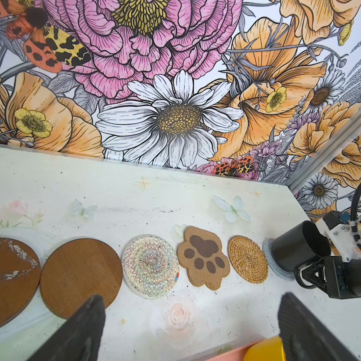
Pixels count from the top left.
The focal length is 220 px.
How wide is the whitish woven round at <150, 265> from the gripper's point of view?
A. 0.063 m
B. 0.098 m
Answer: B. 0.098 m
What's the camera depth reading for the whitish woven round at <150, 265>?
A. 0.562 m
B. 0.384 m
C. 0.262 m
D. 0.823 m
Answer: B. 0.384 m
